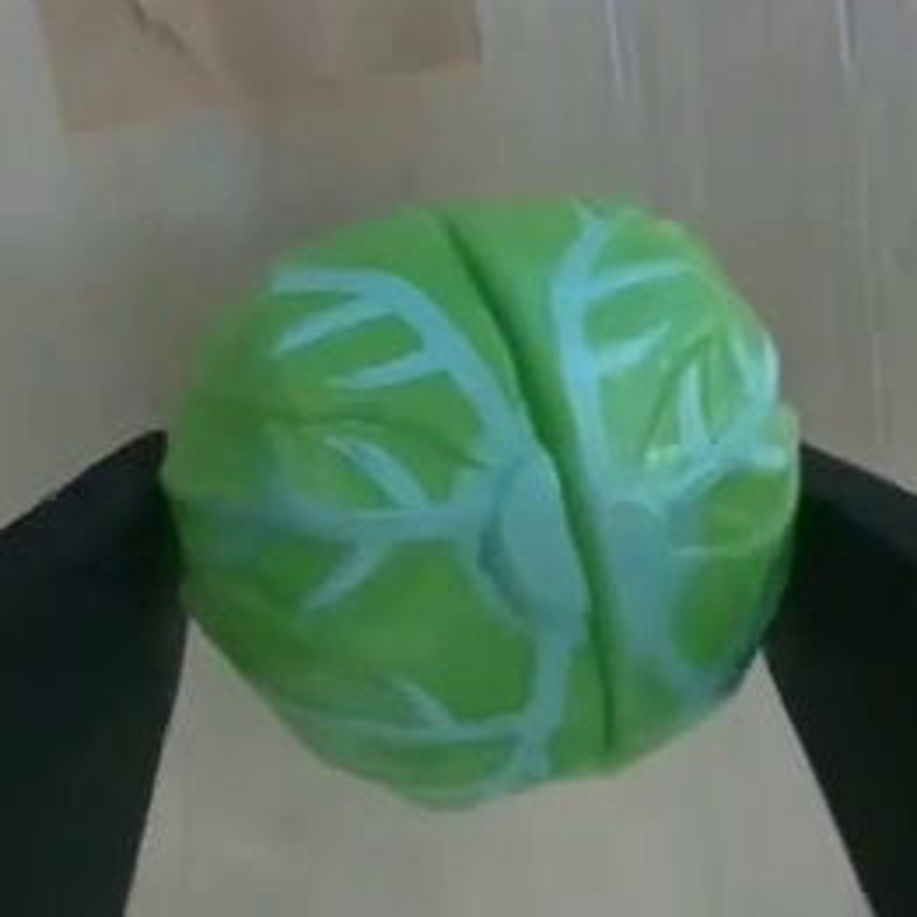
How wide is the green cabbage ball, so I know how far to open the claw in inches? -> 1.9 inches
